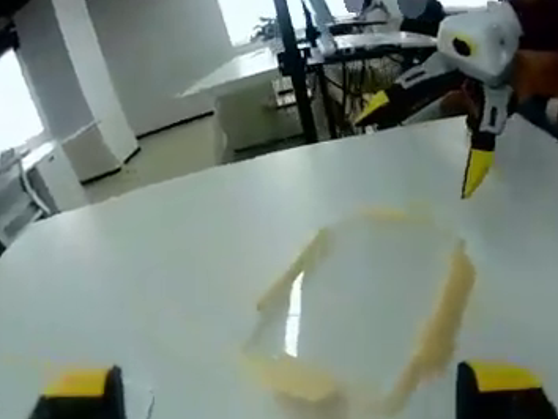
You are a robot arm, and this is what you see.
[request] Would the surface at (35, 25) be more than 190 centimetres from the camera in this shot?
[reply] Yes.
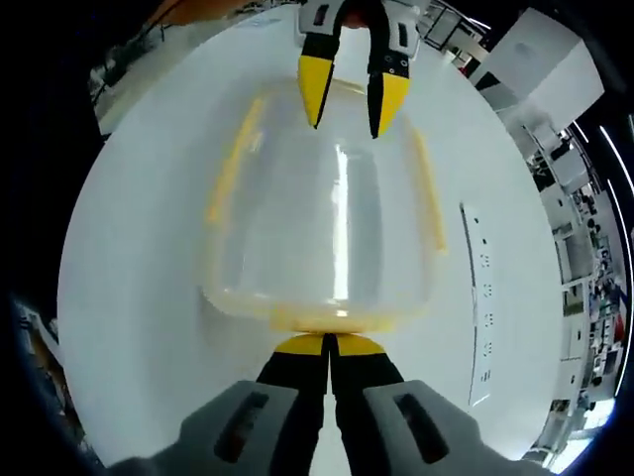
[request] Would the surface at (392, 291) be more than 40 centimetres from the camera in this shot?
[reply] No.
